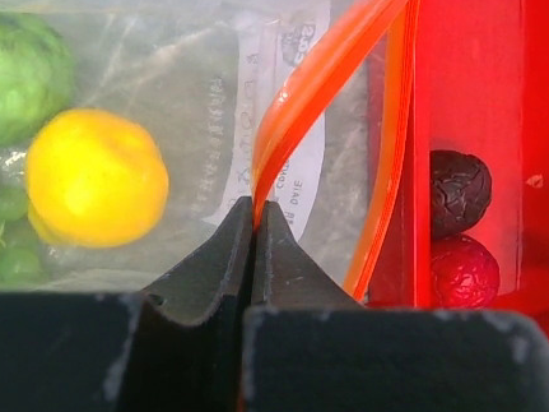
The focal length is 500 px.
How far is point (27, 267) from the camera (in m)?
0.269
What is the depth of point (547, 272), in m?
0.482
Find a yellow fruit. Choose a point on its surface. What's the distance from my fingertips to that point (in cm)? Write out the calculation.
Where the fingertips would meet: pixel (261, 210), depth ≈ 14.9 cm
Yellow fruit: pixel (97, 180), depth ≈ 22.8 cm
Forward = object depth - fingertip depth = 22.8 - 14.9 = 7.9 cm
Right of the fingertips ≈ -7.8 cm
Down from the fingertips ≈ -0.4 cm
Distance = √(forward² + right² + down²) = √(7.9² + (-7.8)² + (-0.4)²) = 11.1 cm
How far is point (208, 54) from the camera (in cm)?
33.4
